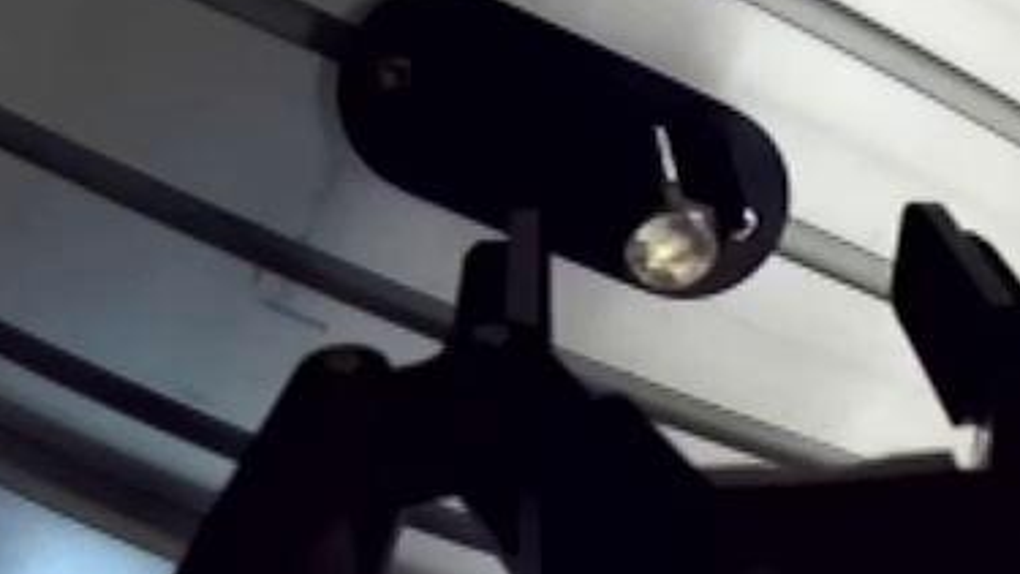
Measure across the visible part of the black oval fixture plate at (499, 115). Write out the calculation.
Actual span ~ 10.4 cm
Opposite edges: (347, 49), (777, 240)
Apparent span = sqrt((777 - 347)**2 + (240 - 49)**2) = 471 px
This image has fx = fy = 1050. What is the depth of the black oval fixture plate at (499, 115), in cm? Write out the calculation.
Depth = focal length * actual span / apparent span = 1050 * 10.4 / 471 = 23.2 cm
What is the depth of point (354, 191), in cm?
22.9
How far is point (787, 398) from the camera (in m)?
0.250
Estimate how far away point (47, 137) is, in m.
0.225
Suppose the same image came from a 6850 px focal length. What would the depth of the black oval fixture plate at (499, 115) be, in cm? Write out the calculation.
Depth = focal length * actual span / apparent span = 6850 * 10.4 / 471 = 151.3 cm
